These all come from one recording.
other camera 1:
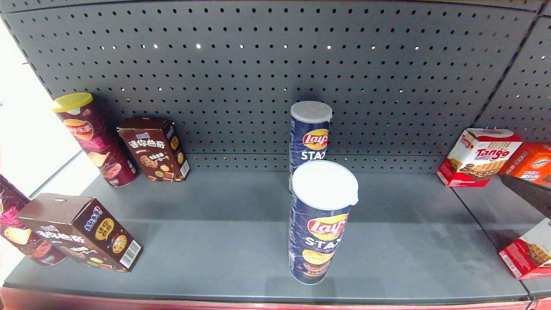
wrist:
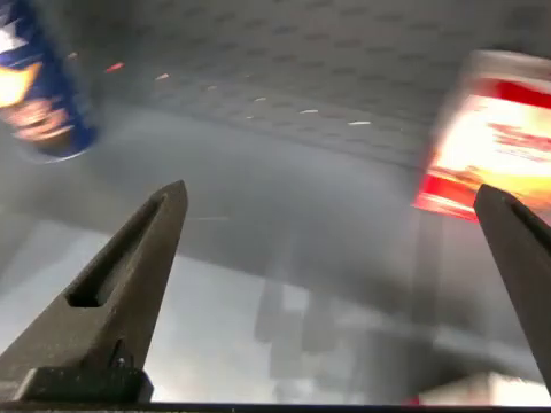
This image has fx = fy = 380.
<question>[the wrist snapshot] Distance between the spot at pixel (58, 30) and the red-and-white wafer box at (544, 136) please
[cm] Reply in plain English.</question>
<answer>Approximately 45.3 centimetres.</answer>
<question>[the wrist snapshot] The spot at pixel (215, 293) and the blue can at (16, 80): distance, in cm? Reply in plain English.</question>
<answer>The distance is about 23.4 centimetres.</answer>
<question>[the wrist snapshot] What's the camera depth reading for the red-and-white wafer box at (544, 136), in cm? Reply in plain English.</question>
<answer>The red-and-white wafer box at (544, 136) sits about 25.6 centimetres away.</answer>
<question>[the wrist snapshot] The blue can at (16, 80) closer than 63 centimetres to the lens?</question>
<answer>yes</answer>
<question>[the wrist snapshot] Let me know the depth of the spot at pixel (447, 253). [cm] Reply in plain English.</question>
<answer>Roughly 33.1 centimetres.</answer>
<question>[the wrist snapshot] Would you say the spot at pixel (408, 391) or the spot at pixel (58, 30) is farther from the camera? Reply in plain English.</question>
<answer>My answer is the spot at pixel (58, 30).</answer>
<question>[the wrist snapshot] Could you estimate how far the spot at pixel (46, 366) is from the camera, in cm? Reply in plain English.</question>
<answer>Looks like 6.4 centimetres.</answer>
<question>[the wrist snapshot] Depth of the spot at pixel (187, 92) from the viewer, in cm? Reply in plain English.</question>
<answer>40.7 centimetres.</answer>
